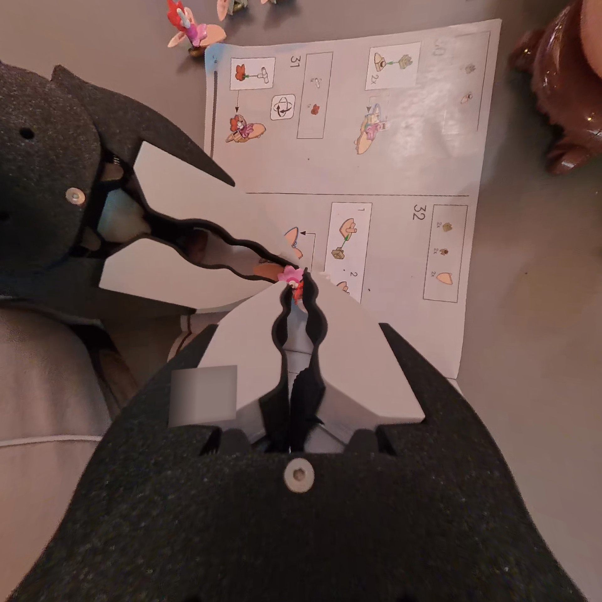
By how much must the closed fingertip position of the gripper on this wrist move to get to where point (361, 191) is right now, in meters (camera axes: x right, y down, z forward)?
(0.039, -0.056, 0.011)

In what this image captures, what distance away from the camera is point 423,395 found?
69mm

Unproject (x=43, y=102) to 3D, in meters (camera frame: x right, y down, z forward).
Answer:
(-0.092, -0.071, 0.090)

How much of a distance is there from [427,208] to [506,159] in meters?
0.05

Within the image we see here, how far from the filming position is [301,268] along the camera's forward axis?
15.2 cm

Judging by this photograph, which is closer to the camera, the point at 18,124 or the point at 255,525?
the point at 255,525

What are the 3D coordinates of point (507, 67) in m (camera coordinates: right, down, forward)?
(0.112, -0.127, 0.137)

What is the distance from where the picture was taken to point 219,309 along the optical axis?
0.433 feet

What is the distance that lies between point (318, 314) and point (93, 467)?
0.07 meters

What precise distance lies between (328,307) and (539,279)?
4.59 inches

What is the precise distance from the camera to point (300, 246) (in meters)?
0.16

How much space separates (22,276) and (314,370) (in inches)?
4.61

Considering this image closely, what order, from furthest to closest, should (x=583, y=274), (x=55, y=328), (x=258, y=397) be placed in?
(x=55, y=328) → (x=583, y=274) → (x=258, y=397)

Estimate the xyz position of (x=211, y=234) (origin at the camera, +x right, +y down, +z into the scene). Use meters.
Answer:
(-0.063, -0.047, 0.177)

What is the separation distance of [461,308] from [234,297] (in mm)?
123

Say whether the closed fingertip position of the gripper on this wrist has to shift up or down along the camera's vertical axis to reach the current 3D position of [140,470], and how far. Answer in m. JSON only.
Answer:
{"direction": "down", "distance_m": 0.046}

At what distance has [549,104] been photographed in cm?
11.4

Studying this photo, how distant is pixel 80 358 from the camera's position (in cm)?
21.5

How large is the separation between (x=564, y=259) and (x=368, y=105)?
13.8 centimetres

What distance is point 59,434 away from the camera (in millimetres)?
180

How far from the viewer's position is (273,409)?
7.1cm

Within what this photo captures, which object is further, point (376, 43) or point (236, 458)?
point (376, 43)

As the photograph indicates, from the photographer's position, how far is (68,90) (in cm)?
9.5

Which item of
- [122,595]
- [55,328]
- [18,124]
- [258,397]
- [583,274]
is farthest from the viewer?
[55,328]

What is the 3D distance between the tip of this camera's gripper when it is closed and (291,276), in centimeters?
0.7

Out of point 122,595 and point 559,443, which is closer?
point 122,595

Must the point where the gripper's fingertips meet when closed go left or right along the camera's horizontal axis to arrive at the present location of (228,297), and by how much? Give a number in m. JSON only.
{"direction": "left", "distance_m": 0.036}
